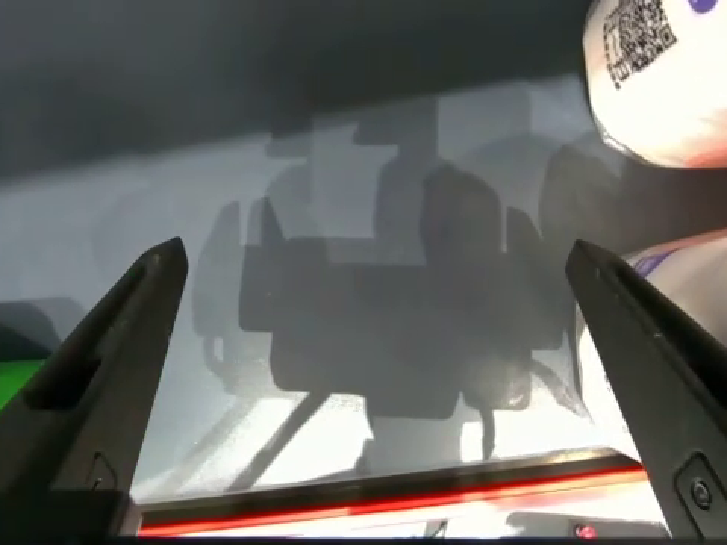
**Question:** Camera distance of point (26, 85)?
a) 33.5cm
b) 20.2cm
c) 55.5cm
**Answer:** b

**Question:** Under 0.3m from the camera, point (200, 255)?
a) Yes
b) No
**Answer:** a

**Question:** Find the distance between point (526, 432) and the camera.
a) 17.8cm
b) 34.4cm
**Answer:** a

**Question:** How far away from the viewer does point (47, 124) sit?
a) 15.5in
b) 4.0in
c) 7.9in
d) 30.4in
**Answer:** c

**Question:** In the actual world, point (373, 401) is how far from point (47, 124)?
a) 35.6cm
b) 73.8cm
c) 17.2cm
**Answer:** c

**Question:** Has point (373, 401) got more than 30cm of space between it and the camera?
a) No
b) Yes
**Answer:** a

